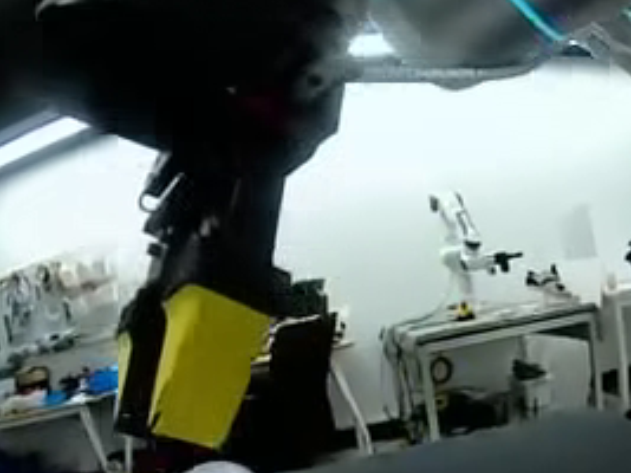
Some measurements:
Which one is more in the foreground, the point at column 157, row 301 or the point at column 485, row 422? point at column 157, row 301
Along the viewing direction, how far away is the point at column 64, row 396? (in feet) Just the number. 8.6
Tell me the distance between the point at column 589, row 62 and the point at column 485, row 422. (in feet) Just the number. 9.3
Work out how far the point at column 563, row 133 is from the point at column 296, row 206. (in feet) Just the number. 6.5
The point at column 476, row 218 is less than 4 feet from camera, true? no
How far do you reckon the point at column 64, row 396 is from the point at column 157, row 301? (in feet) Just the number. 9.8
